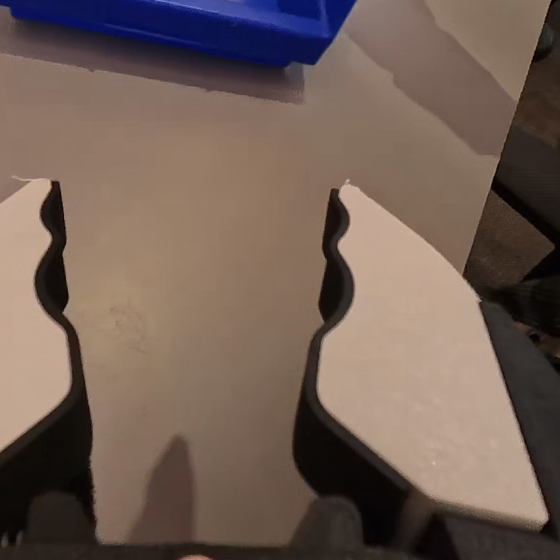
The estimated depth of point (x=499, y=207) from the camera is 1.509m.
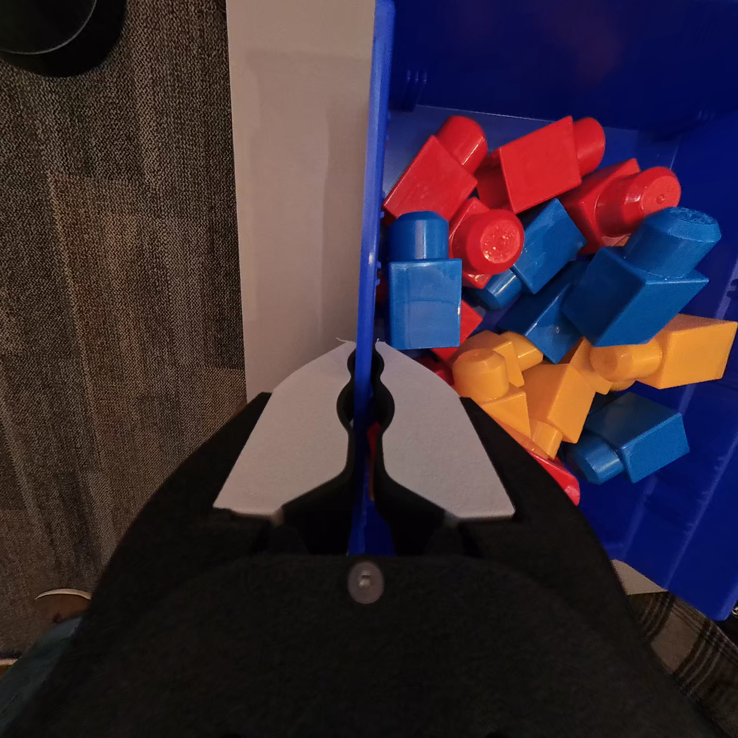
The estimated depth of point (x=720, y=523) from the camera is 0.171m.
